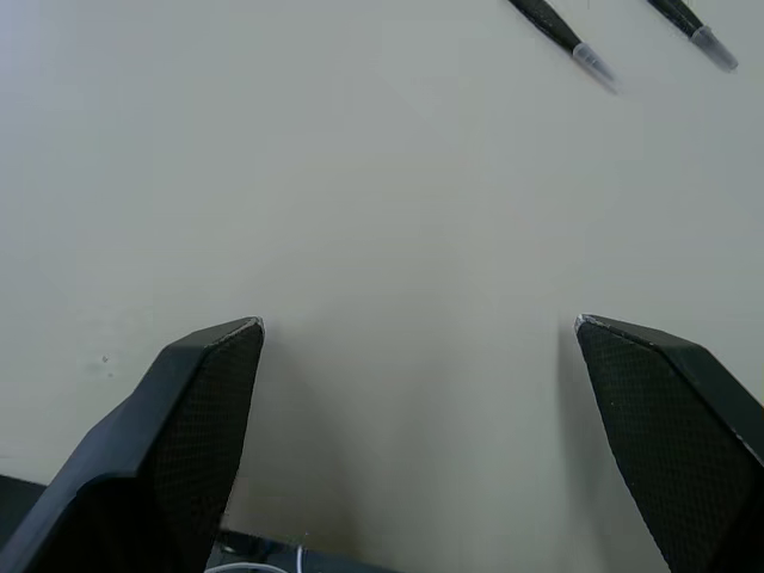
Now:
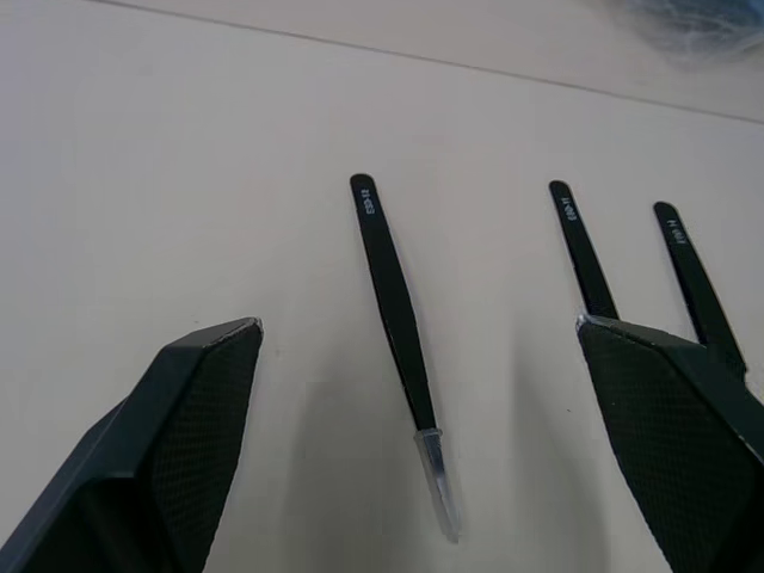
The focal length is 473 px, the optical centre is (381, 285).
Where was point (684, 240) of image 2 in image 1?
out of view
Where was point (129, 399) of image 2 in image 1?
on the gripper
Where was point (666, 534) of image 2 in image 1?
on the gripper
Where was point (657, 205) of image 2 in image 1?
out of view
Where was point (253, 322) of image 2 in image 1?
on the gripper
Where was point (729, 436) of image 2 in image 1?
on the gripper
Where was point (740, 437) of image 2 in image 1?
on the gripper
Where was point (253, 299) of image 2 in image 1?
out of view
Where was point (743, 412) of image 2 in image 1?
on the gripper
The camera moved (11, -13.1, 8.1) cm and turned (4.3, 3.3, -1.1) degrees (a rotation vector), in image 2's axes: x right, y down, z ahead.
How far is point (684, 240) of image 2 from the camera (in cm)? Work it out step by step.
Match in image 1: out of view, so can't triangulate
Depth by eye ~ 17.9 cm
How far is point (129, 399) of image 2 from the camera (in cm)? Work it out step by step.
Match in image 1: it moves with the camera, so can't triangulate
Depth by eye ~ 6.3 cm
